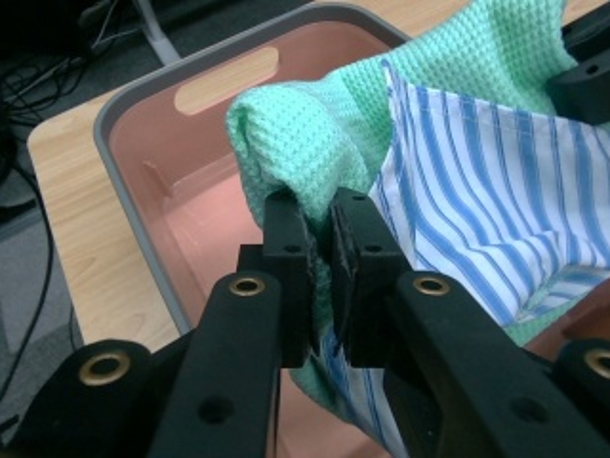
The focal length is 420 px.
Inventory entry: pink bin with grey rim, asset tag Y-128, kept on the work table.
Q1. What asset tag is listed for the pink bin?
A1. The asset tag listed for the pink bin is Y-128.

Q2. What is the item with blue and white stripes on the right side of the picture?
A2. It is a piece of striped cloth.

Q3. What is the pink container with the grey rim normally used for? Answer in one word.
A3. Storage

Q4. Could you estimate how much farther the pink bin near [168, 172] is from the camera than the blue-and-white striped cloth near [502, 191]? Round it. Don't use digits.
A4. eighteen centimetres

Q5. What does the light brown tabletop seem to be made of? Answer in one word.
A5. Wood

